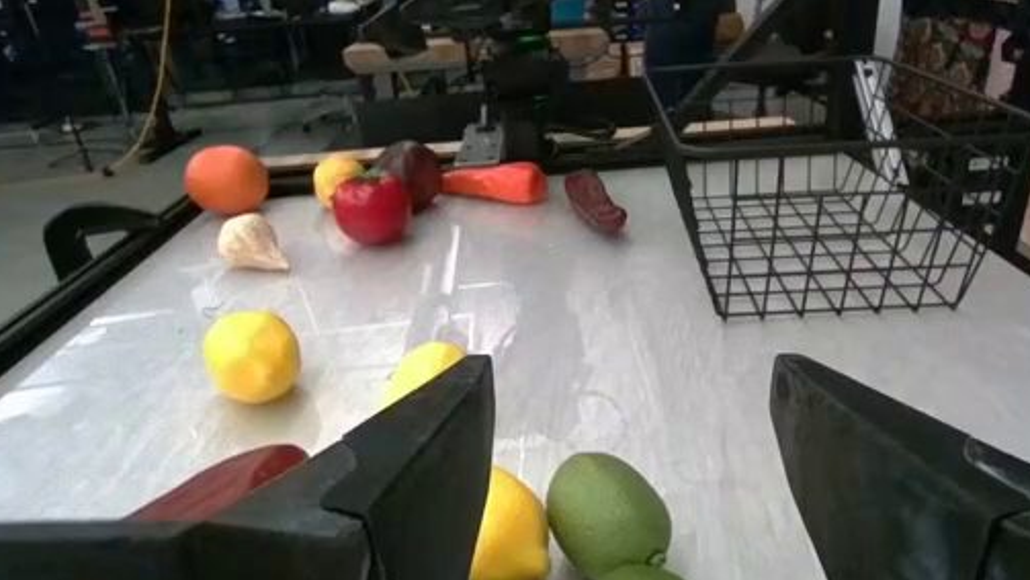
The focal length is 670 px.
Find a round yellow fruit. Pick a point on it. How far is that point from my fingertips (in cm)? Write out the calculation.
Where the fingertips would meet: pixel (633, 388), depth ≈ 11.0 cm
Round yellow fruit: pixel (248, 349), depth ≈ 37.1 cm
Ahead = object depth − fingertip depth = 37.1 − 11.0 = 26.1 cm
Right of the fingertips ≈ -19.1 cm
Down from the fingertips ≈ 2.4 cm
Straight-line distance = √(ahead² + right² + down²) = √(26.1² + (-19.1)² + 2.4²) = 32.4 cm
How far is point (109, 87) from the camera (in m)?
4.257
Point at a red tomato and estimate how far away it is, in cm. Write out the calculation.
Pixel: (371, 197)
Edge pixels: (334, 210), (410, 210)
Size in the image = 410 − 334 = 76 px
True size ≈ 6.5 cm
Distance = focal length × true size ÷ size in the image = 670 × 6.5 ÷ 76 = 57.3 cm
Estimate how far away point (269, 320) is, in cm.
38.9
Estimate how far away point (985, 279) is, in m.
0.472
